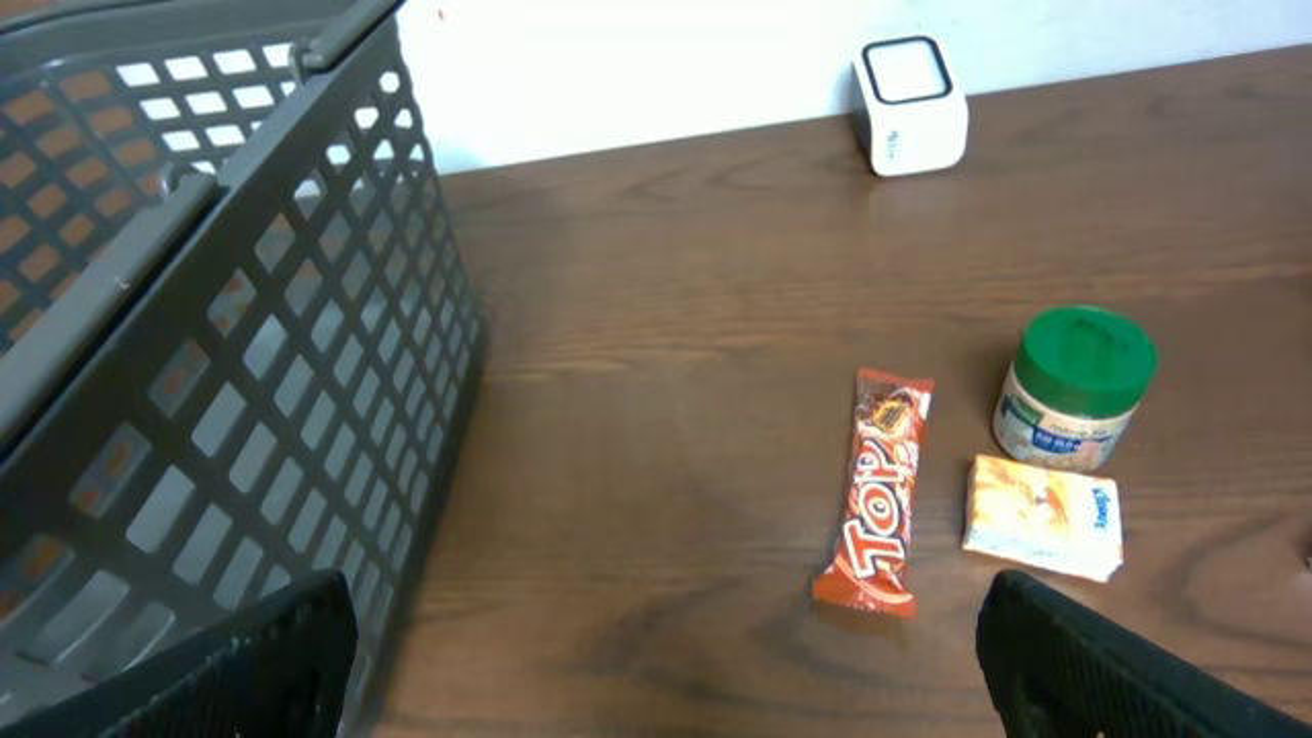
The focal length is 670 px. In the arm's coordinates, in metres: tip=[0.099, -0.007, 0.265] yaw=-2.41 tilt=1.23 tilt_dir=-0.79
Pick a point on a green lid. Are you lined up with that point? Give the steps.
Green lid: pixel (1087, 357)
Spot straight below the gripper: below the picture
Offset right in the picture ≈ 0.209 m
Offset up in the picture ≈ 0.214 m
Picture right, in the arm's axes = (cos(yaw), sin(yaw)) = (cos(-2.41), sin(-2.41)) = (-0.744, -0.668)
Picture up, in the arm's axes = (-sin(yaw), cos(yaw)) = (0.668, -0.744)
Move = offset right · picture right + offset up · picture up = 0.209 · (-0.744, -0.668) + 0.214 · (0.668, -0.744) = (-0.013, -0.299) m
Goal = tip + move = (0.099, -0.007) + (-0.013, -0.299) = (0.086, -0.306) m
Distance to move = √((-0.013)² + (-0.299)²) = 0.299 m
Lined up (within 0.02 m)? 0.299 ≥ 0.02, so no
